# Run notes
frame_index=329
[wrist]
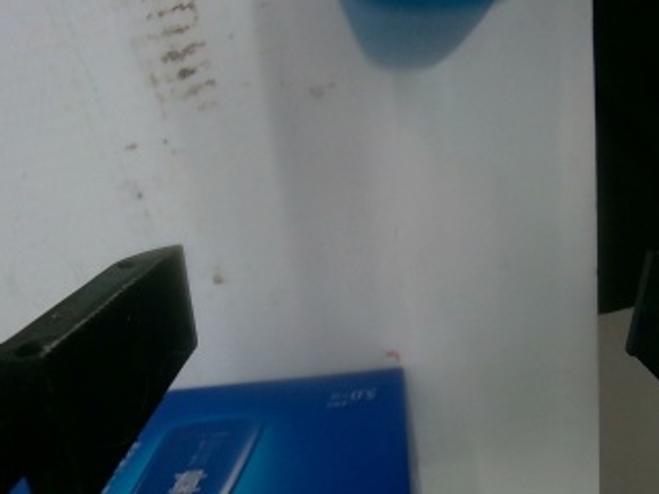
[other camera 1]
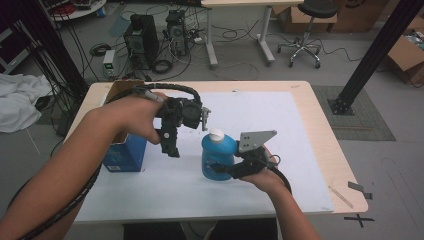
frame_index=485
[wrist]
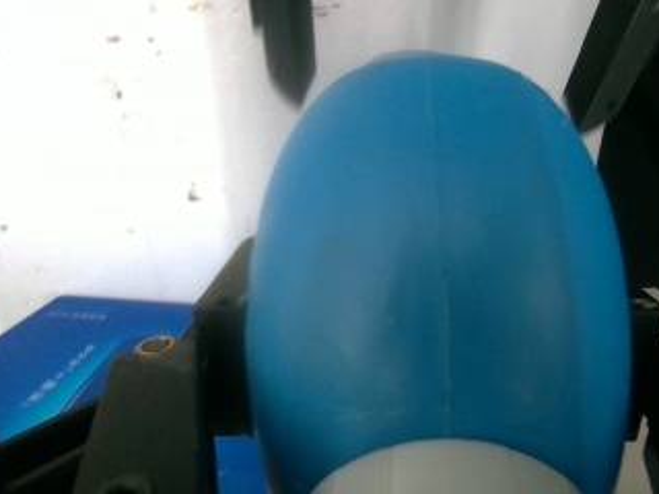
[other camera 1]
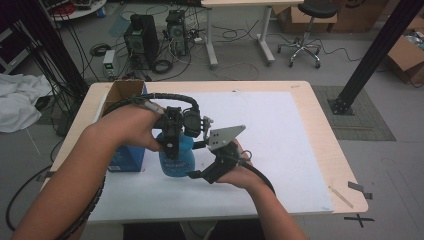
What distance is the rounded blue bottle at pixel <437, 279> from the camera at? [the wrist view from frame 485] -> Around 62 millimetres.
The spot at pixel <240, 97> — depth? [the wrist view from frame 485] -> 273 millimetres from the camera.
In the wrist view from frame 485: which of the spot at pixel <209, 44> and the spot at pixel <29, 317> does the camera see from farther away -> The spot at pixel <29, 317>, I'd say.
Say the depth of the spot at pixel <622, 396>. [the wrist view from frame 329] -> It's roughly 964 millimetres from the lens.
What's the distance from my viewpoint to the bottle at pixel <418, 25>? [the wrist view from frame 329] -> That's 250 millimetres.
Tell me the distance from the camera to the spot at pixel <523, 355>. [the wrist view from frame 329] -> It's roughly 307 millimetres from the lens.
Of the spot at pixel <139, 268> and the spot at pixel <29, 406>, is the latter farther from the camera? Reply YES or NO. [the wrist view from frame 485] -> NO.
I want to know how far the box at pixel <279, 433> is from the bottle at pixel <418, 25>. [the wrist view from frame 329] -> My estimate is 257 millimetres.
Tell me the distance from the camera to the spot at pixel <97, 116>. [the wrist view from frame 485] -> Maybe 295 millimetres.
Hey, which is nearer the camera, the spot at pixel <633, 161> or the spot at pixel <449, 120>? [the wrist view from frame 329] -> The spot at pixel <449, 120> is the nearer one.
